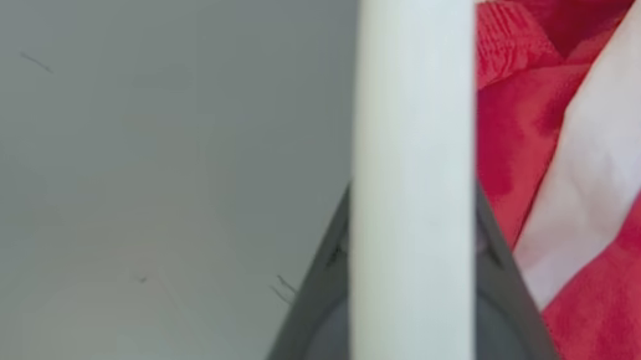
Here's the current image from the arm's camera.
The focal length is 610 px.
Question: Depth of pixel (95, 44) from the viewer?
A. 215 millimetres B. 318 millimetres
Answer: A. 215 millimetres

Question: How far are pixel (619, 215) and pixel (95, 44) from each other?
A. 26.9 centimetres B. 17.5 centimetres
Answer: B. 17.5 centimetres

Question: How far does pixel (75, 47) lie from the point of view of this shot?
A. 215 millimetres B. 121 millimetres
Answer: A. 215 millimetres

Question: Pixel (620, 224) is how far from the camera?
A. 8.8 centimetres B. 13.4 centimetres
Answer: B. 13.4 centimetres

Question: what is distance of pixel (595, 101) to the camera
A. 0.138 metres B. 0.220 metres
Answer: A. 0.138 metres

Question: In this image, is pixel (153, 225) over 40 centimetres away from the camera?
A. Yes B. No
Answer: B. No

